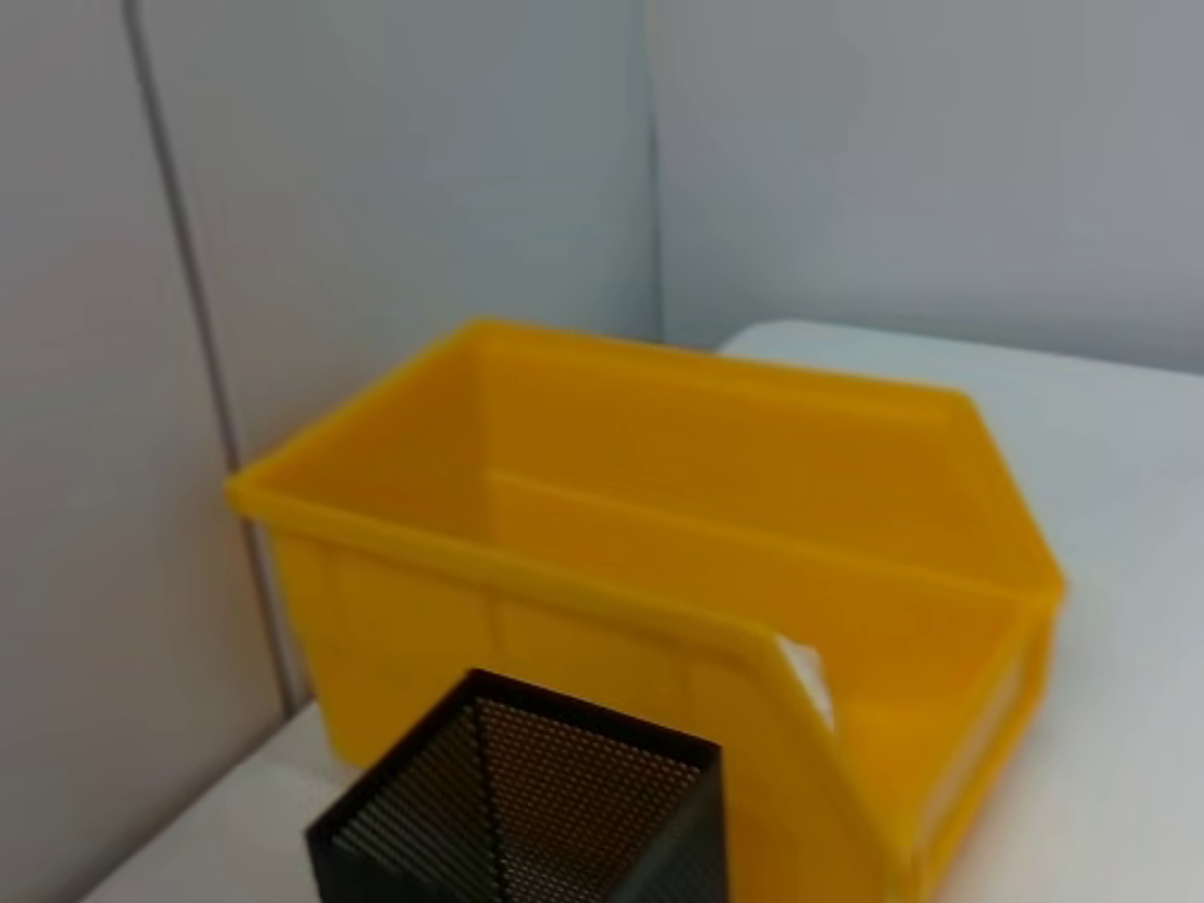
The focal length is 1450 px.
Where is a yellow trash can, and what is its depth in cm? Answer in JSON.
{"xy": [596, 519], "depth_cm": 53.5}
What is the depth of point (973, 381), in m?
0.702
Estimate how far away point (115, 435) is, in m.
0.445
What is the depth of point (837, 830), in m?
0.382
